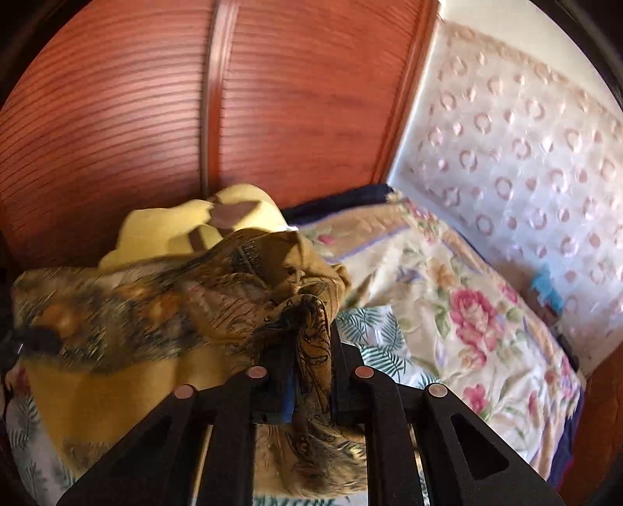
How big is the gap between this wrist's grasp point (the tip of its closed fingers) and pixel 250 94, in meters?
0.442

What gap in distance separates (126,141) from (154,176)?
3.33 inches

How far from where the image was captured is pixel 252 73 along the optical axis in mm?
330

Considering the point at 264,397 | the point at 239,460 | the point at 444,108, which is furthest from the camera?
the point at 444,108

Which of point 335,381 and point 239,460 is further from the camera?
point 335,381

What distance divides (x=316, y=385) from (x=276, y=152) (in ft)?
1.664

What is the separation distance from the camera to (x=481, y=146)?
2.023ft

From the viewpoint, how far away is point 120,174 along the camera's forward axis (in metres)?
0.281

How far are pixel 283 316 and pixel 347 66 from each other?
1.996 feet

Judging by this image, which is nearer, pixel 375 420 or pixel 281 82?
pixel 375 420

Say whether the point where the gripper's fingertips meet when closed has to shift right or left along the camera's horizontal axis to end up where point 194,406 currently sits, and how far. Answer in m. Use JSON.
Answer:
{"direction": "left", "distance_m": 0.035}

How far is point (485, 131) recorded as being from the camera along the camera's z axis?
578mm

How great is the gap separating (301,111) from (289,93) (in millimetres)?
56

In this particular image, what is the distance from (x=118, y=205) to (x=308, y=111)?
1.428 feet

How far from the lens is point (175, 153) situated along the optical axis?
33.2 centimetres

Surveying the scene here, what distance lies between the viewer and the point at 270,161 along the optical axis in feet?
1.601

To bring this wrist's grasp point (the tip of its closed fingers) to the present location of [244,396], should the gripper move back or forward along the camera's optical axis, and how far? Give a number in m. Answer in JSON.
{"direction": "back", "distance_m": 0.070}

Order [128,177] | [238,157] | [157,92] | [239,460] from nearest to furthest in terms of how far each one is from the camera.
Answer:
1. [239,460]
2. [157,92]
3. [128,177]
4. [238,157]

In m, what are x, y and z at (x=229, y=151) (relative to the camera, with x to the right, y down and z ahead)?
(-0.153, -0.223, 0.409)

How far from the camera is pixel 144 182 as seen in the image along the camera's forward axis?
319mm

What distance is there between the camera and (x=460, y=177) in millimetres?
733

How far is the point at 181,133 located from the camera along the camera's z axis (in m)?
0.319

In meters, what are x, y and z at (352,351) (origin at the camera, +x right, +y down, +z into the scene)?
(0.015, 0.030, 0.081)

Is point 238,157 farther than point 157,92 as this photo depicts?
Yes

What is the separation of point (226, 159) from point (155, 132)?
0.156 m

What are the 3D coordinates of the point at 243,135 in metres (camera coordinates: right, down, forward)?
(-0.127, -0.257, 0.408)

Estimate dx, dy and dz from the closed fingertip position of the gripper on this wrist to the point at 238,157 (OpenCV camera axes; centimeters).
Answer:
(-14.1, -25.5, 30.3)
